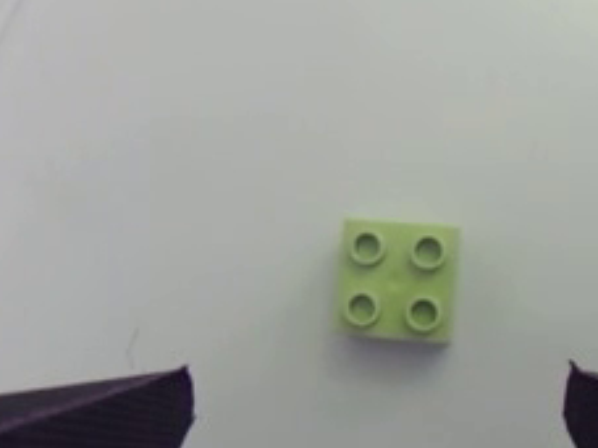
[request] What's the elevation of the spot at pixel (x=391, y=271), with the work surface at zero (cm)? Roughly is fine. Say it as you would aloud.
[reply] two centimetres
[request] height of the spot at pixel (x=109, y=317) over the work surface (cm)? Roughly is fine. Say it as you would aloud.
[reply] zero centimetres
